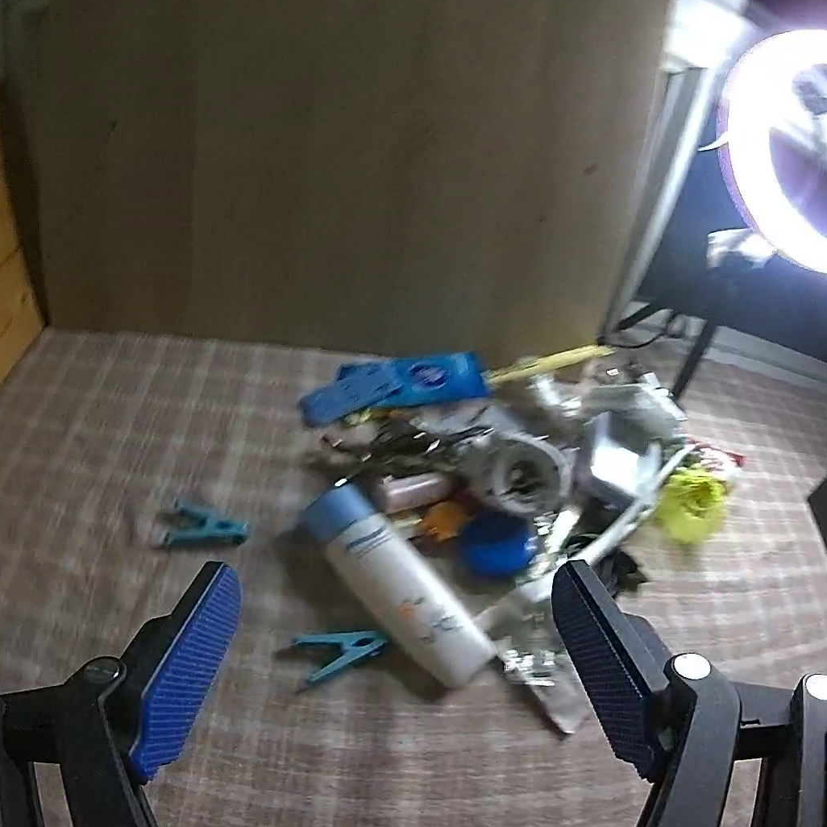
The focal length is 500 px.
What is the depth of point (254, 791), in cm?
20.4
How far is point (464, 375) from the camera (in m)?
0.413
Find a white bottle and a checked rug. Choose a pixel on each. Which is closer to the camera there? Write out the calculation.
White bottle: pixel (396, 588), depth ≈ 27.5 cm
Checked rug: pixel (371, 797), depth ≈ 21.2 cm
Compare the depths: 21.2 < 27.5
Answer: checked rug
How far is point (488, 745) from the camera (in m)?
0.239
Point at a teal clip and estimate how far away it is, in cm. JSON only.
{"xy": [360, 652], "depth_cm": 26.0}
